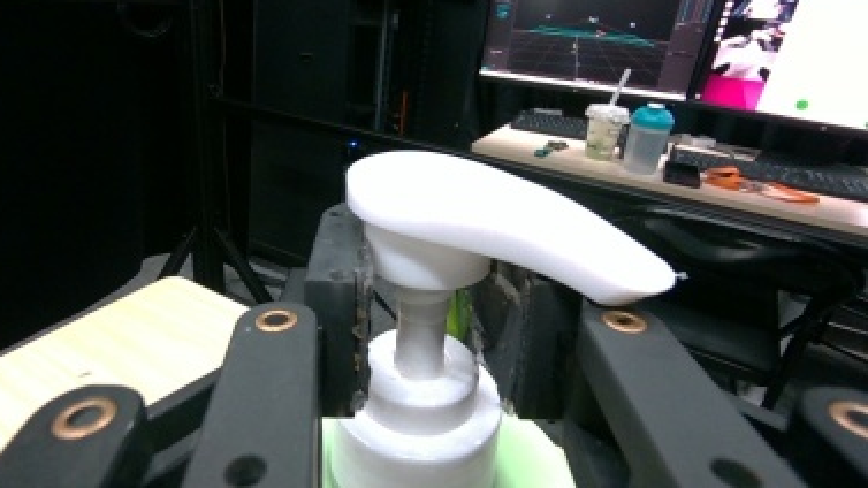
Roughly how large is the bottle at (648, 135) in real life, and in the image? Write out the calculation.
True span ≈ 16.2 cm
Endpoints: (639, 173), (657, 104)
Span in pixels = √((657 - 639)² + (173 - 104)²) = 71 px
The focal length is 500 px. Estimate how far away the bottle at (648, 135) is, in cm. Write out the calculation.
Depth = focal length × true span / span in pixels = 500 × 16.2 / 71 = 114.1 cm
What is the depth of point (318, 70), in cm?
169.2
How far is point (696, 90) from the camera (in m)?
1.376
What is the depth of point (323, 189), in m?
1.847
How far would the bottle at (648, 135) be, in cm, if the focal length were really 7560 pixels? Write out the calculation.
Depth = focal length × true span / span in pixels = 7560 × 16.2 / 71 = 1725.0 cm
